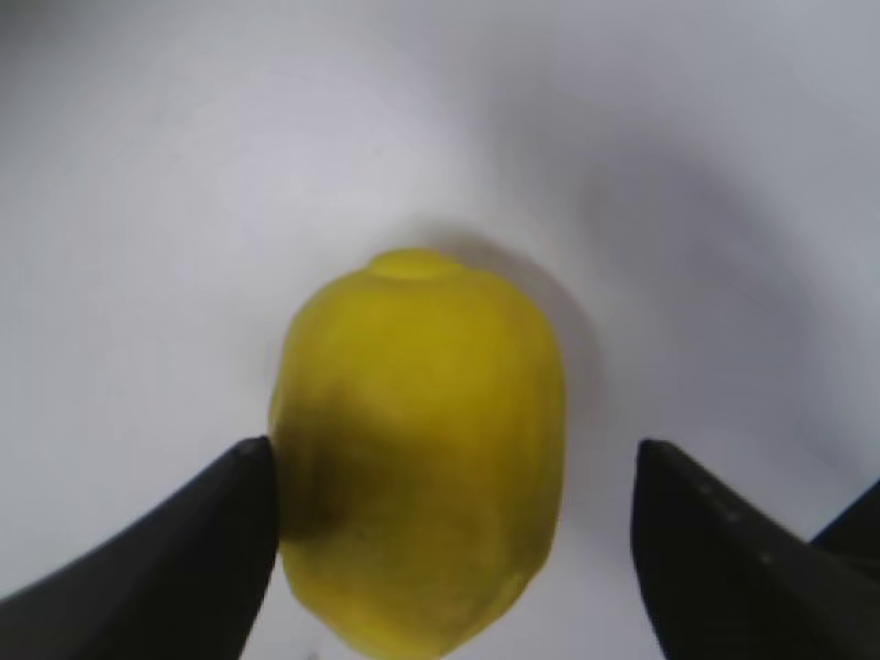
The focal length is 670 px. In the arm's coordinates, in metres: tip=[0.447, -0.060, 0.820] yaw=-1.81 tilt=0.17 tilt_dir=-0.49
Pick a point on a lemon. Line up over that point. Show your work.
Lemon: pixel (417, 432)
Going straight down, the gripper lands at: (456, 493)
Gap right in the picture: about -0.006 m
Gap up in the picture: about 0.014 m
Picture right, in the arm's axes = (cos(yaw), sin(yaw)) = (cos(-1.81), sin(-1.81)) = (-0.237, -0.972)
Picture up, in the arm's axes = (-sin(yaw), cos(yaw)) = (0.972, -0.237)
Move = gap right * picture right + gap up * picture up = -0.006 * (-0.237, -0.972) + 0.014 * (0.972, -0.237) = (0.015, 0.003) m
Target = tip + move = (0.447, -0.060) + (0.015, 0.003) = (0.462, -0.057) m
Distance to move = sqrt(0.015^2 + 0.003^2) = 0.015 m
Already lined up (within 0.02 m)? 0.015 < 0.02, so yes
